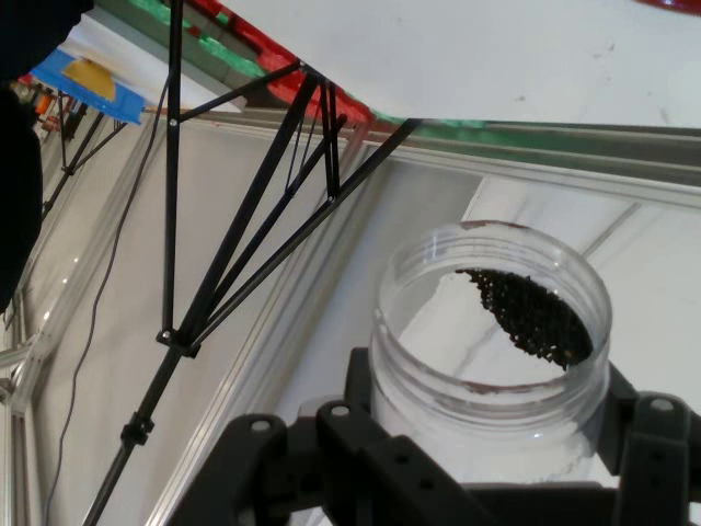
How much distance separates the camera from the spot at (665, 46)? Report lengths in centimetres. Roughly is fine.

39 centimetres

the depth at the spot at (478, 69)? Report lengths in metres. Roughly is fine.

0.55 metres

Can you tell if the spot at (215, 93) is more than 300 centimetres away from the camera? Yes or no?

no

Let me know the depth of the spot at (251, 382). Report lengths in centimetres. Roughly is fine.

116 centimetres

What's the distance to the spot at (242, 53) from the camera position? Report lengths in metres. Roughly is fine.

1.05 metres

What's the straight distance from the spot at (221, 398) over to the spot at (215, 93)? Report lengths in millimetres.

572 millimetres

